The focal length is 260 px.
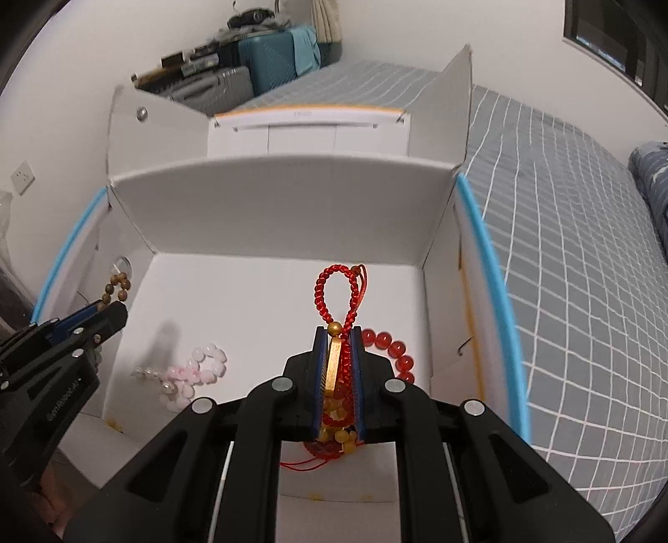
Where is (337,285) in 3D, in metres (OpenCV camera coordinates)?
(-0.004, 0.014, 0.244)

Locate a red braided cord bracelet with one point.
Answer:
[335, 293]

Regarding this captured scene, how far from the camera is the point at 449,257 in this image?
17.7 centimetres

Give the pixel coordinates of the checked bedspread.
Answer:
(585,250)

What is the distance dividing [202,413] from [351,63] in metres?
1.251

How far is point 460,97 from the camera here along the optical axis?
154 mm

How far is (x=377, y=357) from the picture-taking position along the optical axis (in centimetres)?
9.7

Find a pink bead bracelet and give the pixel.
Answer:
(197, 368)

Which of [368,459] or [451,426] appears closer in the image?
[451,426]

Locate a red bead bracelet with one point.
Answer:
[392, 346]

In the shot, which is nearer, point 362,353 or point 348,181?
point 362,353

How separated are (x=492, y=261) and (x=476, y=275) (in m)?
0.015

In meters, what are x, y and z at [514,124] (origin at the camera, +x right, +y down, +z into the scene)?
(0.566, -0.479, 0.592)

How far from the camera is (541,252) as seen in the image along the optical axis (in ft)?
0.924

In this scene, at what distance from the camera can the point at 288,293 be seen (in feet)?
0.784

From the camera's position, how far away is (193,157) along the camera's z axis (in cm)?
33.9

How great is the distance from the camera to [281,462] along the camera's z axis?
0.499 feet

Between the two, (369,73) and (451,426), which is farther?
(369,73)

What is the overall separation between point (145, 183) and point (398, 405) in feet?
0.865

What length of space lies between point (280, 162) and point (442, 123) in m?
0.154

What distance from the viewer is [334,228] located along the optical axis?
0.223 m
